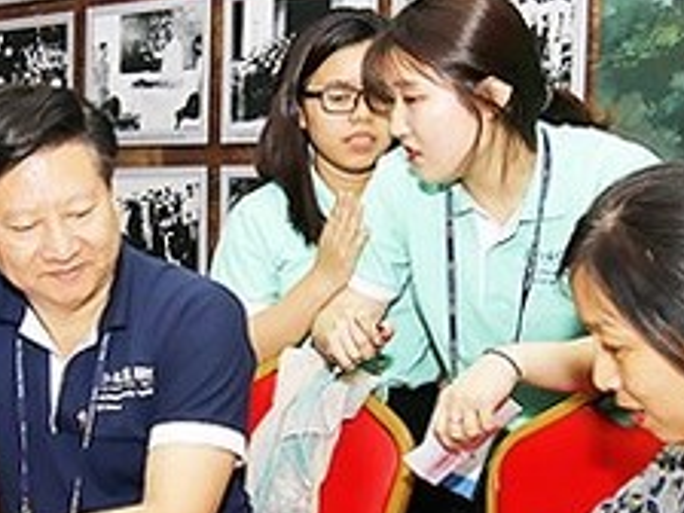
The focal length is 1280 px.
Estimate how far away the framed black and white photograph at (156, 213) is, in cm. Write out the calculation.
Opposite edges: (200, 166), (200, 273)
Actual size ≈ 32.1 cm
Size in the image = 273 - 166 = 107 px
Distance = focal length · actual size / size in the image = 1280 · 32.1 / 107 = 384.0 cm
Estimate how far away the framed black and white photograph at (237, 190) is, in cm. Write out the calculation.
Opposite edges: (262, 178), (220, 224)
Actual size ≈ 17.8 cm
Size in the image = √((262 - 220)² + (224 - 178)²) = 62 px
Distance = focal length · actual size / size in the image = 1280 · 17.8 / 62 = 367.5 cm
